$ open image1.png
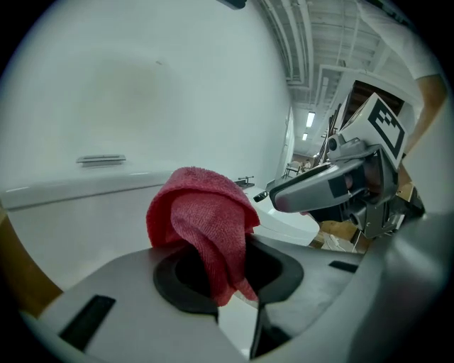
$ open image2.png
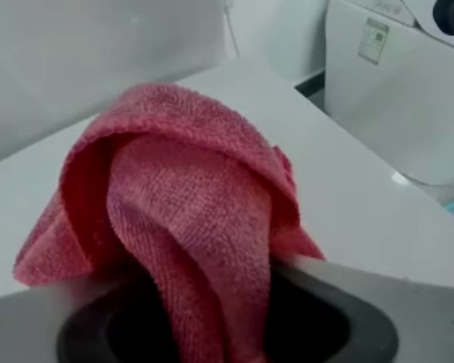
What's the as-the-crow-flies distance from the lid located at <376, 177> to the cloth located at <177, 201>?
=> 157 millimeters
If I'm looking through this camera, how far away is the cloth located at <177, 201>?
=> 70 millimeters
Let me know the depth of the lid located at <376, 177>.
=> 166 millimeters
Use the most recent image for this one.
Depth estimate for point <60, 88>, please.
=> 172 millimeters
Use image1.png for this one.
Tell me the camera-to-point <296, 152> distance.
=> 4226 millimeters
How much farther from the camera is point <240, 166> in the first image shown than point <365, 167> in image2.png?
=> 737 millimeters
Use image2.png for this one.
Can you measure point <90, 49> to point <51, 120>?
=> 75 millimeters
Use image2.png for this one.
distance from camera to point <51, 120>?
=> 187 millimeters
